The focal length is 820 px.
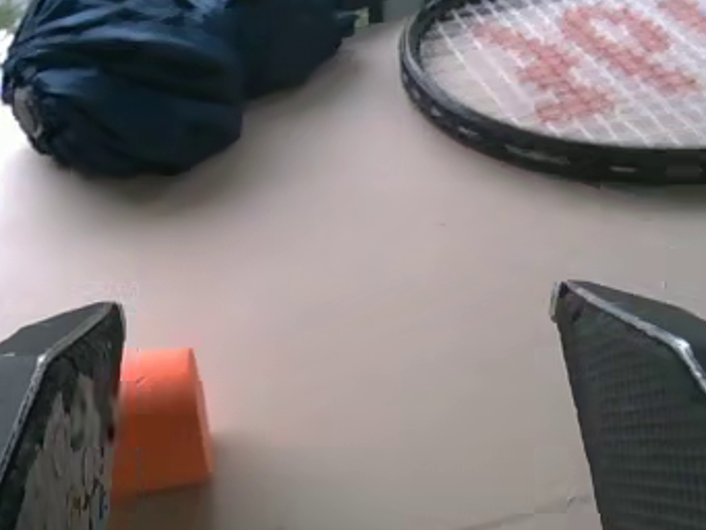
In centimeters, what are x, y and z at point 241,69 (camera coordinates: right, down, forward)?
(-6.4, -11.1, 46.3)

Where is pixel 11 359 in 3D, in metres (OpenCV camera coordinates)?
(-0.032, 0.009, 0.073)

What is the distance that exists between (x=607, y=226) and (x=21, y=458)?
0.35 metres

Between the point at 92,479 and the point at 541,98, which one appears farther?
the point at 541,98

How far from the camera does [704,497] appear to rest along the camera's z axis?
0.237 ft

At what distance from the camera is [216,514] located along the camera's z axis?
0.27m

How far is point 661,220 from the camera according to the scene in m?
0.39

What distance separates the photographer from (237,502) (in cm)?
27.5

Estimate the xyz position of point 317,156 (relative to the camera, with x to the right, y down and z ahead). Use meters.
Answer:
(-0.020, -0.059, 0.450)

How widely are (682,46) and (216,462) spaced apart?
1.255ft

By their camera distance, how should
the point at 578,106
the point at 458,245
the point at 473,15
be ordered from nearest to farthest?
the point at 458,245, the point at 578,106, the point at 473,15

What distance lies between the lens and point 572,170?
1.375 feet

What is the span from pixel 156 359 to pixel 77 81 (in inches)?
8.30

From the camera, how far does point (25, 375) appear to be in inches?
2.79

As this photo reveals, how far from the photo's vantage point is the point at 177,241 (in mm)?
397

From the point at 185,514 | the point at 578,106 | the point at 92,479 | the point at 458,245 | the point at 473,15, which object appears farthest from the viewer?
the point at 473,15

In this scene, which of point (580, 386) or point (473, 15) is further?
point (473, 15)

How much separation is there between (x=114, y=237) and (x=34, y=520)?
0.35 meters

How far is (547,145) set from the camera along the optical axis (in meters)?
0.42

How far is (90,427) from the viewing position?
0.08 m

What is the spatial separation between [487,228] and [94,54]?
0.727 ft

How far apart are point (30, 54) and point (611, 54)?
13.15 inches
